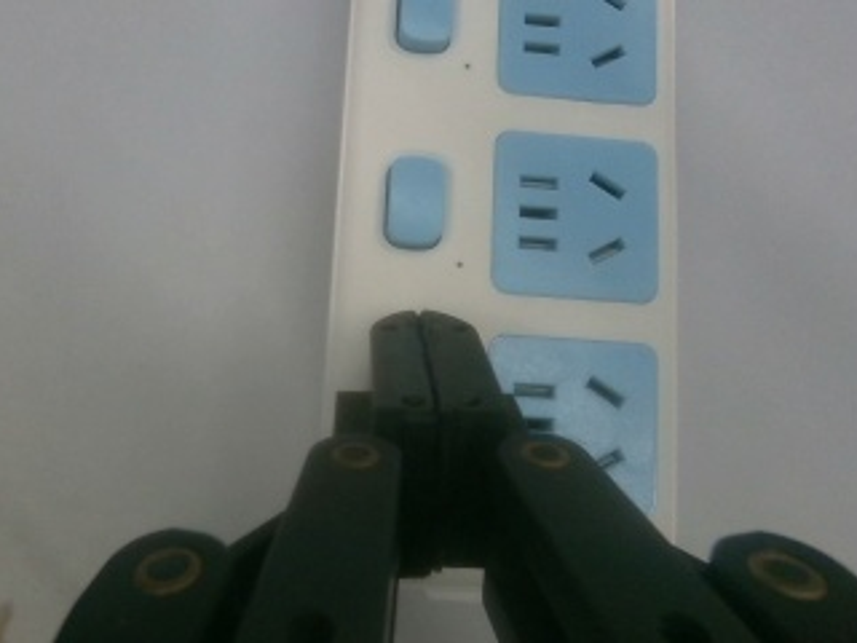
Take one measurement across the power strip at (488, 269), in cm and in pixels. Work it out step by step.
Actual span ≈ 7.0 cm
Endpoints: (333, 269), (676, 269)
Apparent span = 676 - 333 = 343 px
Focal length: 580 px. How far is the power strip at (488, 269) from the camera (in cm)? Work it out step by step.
Depth = focal length · actual span / apparent span = 580 · 7.0 / 343 = 11.8 cm
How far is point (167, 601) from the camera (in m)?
0.05
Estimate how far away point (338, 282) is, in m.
0.12
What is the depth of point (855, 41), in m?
0.16
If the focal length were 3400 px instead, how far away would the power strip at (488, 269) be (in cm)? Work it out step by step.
Depth = focal length · actual span / apparent span = 3400 · 7.0 / 343 = 69.4 cm
